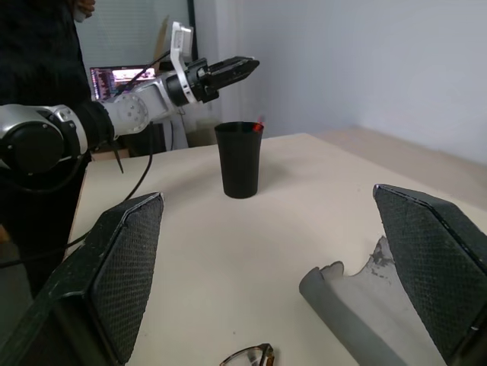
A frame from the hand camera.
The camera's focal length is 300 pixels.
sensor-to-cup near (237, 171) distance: 489 millimetres
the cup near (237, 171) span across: 65 millimetres
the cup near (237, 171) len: 132 millimetres
